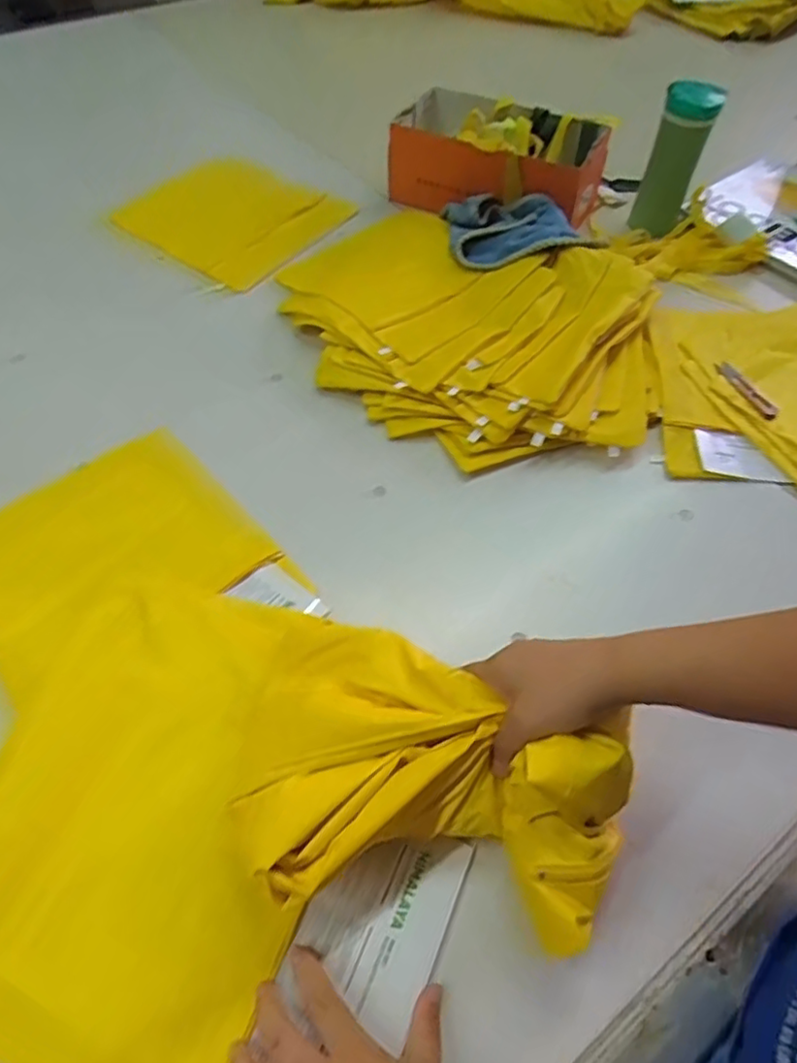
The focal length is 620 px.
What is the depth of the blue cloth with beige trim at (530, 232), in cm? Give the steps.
Edge pixels: (443, 212), (599, 243)
Actual size ≈ 22.4 cm
Size in the image = √((599 − 443)² + (243 − 212)²) = 159 px
Distance = focal length × actual size / size in the image = 620 × 22.4 / 159 = 87.3 cm
